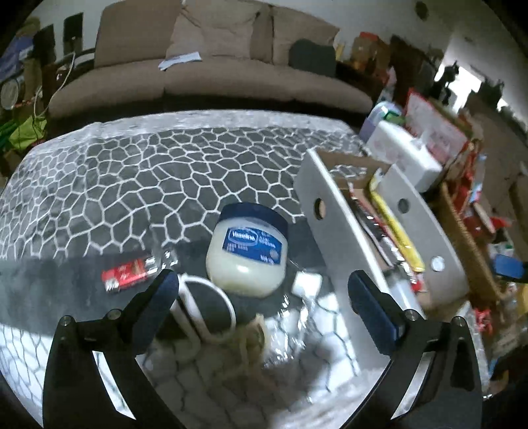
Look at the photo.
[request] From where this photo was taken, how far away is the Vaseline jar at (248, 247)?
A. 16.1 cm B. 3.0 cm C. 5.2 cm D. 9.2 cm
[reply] A.
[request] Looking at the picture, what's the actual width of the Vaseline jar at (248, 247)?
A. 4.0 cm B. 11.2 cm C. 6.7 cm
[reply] C.
